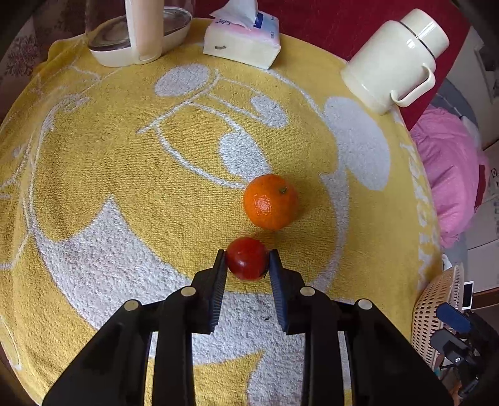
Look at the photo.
Measure the width of the small red fruit from the image.
2.5 centimeters
the depth at the tissue pack?
17.2 centimeters
